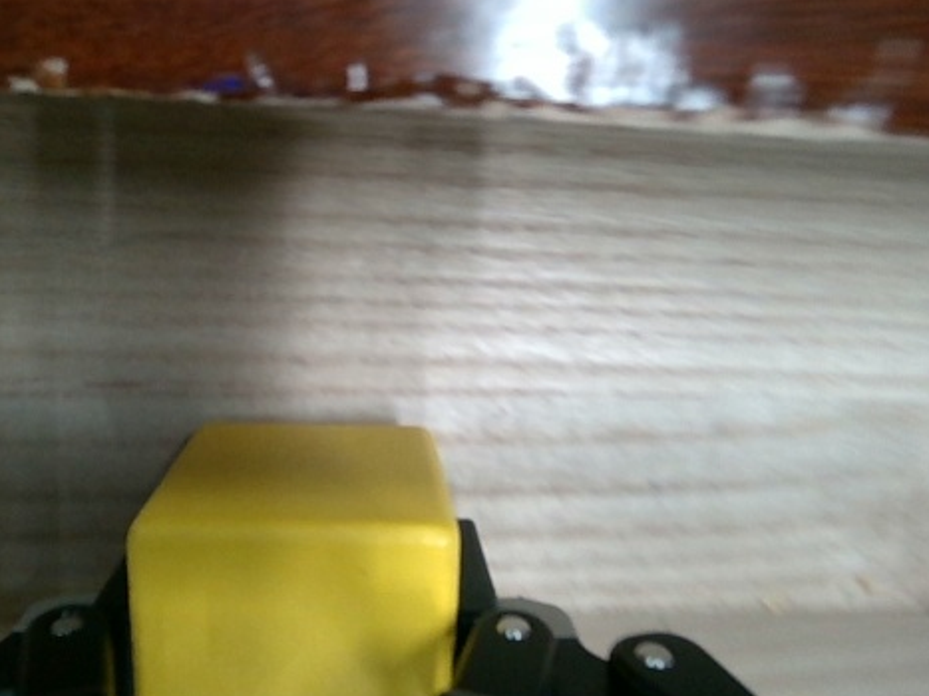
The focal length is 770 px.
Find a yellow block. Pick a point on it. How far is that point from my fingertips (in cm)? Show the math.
Where the fingertips would meet: at (316, 561), depth ≈ 16.4 cm
Yellow block: at (293, 547), depth ≈ 11.6 cm
Forward = object depth − fingertip depth = 11.6 − 16.4 = -4.8 cm
Right of the fingertips ≈ 0.0 cm
Down from the fingertips ≈ -1.9 cm
Straight-line distance = √(forward² + right² + down²) = √((-4.8)² + 0.0² + (-1.9)²) = 5.2 cm
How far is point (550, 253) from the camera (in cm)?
17.5
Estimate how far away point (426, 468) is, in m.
0.143
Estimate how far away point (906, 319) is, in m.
0.183
